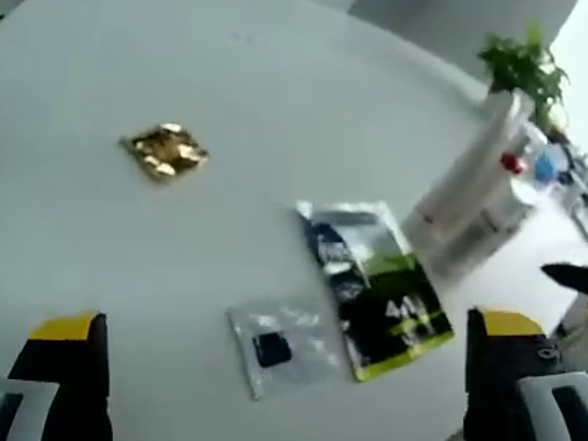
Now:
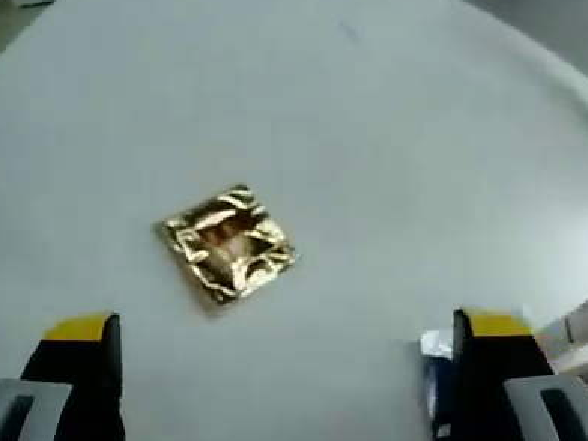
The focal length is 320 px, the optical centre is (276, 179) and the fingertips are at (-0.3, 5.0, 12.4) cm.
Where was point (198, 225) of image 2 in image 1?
[148, 139]
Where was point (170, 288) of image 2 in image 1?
[132, 172]
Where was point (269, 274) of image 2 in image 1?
[196, 164]
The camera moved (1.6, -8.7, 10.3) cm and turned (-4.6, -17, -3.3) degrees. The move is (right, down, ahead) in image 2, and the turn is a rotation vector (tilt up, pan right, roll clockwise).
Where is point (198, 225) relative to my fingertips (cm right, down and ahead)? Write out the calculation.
In image 1: (148, 139)
Lens distortion: small
With the camera's turn undone = (148, 139) rotated by (4.6, 17, 3.3) degrees = (251, 112)
Shift in y = 112 − 225 = -113 px
Pixels from centre = 112 − 179 = -67 px
Depth = (focal length × move down − pixels from centre × move ahead) / shift = (320 × (-8.7) − (-67) × 10.3) / (-113) = (-2784 − (-690.1)) / (-113) = -2093.9 / (-113) = 18.5 cm
Right of the camera = (x − centre x) × depth / focal length = (198 − 276) × 18.5 / 320 = -4.5 cm
Down from the camera = (y − centre y) × depth / focal length = (225 − 179) × 18.5 / 320 = 2.7 cm
From the fingertips = (right, down, depth) − fingertips = (-4.5, 2.7, 18.5) − (-0.3, 5.0, 12.4) = (-4.2, -2.3, 6.1) cm
Between the fingers? no
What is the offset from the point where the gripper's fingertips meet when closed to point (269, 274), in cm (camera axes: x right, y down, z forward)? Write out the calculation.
In image 1: (196, 164)
Lens distortion: small
With the camera's turn undone = (196, 164) rotated by (4.6, 17, 3.3) degrees = (294, 137)
Shift in y = 137 − 274 = -137 px
Pixels from centre = 137 − 179 = -42 px
Depth = (focal length × move down − pixels from centre × move ahead) / shift = (320 × (-8.7) − (-42) × 10.3) / (-137) = (-2784 − (-432.6)) / (-137) = -2351.4 / (-137) = 17.2 cm
Right of the camera ≈ -0.3 cm
Down from the camera ≈ 5.3 cm
From the fingertips = (right, down, depth) − fingertips = (-0.3, 5.3, 17.2) − (-0.3, 5.0, 12.4) = (0.0, 0.3, 4.8) cm
Between the fingers? no
